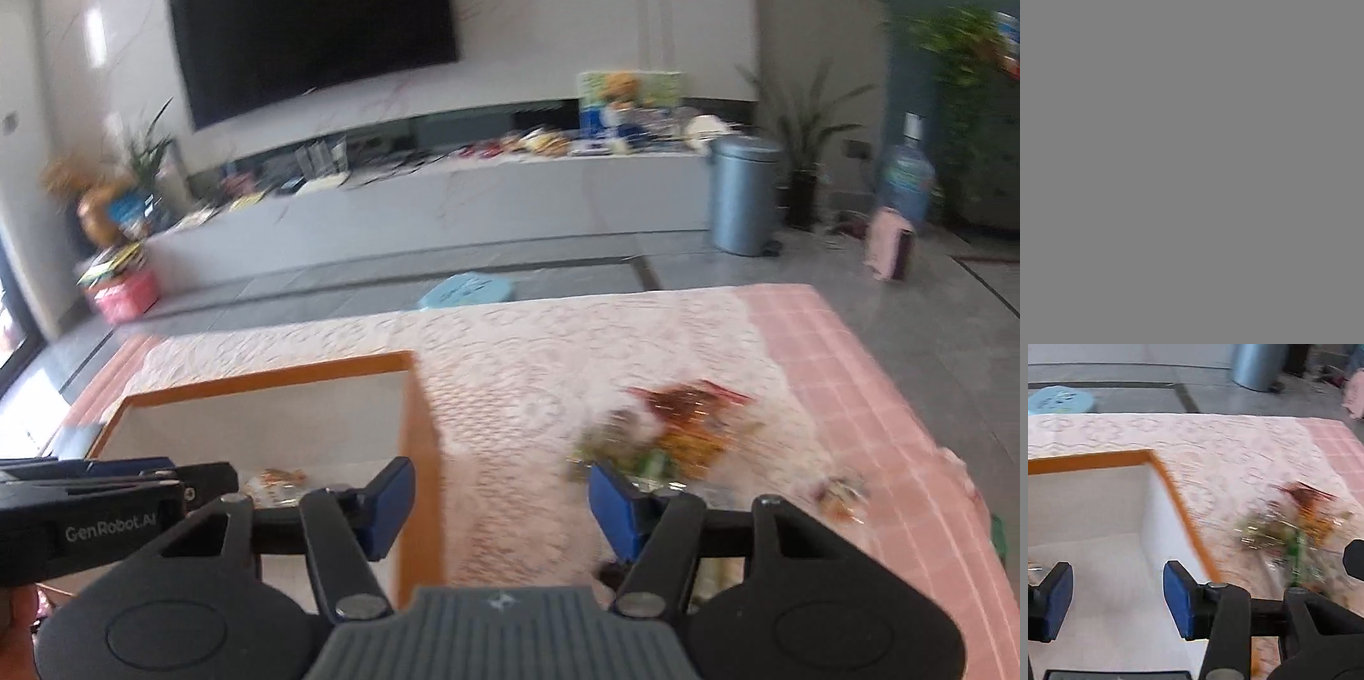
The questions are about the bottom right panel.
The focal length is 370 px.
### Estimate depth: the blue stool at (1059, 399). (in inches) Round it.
41 inches

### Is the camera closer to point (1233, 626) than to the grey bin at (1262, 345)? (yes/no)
yes

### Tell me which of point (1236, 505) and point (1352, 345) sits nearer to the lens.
point (1236, 505)

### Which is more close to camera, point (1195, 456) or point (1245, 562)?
point (1245, 562)

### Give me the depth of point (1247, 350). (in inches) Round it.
63 inches

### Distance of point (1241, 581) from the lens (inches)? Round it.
15 inches

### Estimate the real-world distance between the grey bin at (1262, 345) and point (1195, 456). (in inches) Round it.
50 inches

